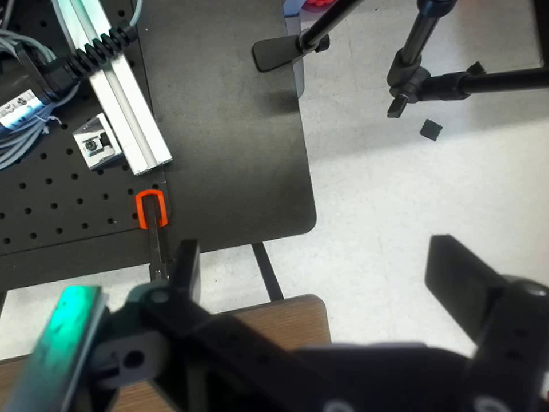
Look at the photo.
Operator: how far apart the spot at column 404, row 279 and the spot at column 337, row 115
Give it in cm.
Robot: 53.6 centimeters.
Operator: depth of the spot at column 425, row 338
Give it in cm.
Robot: 133.5 centimeters.
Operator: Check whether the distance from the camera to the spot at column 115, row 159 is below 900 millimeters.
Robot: Yes.
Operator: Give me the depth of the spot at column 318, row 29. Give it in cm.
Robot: 40.0 centimeters.
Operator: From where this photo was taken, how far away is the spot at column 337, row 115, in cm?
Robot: 125.2 centimeters.
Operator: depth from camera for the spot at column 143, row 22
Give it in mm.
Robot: 415 millimeters.
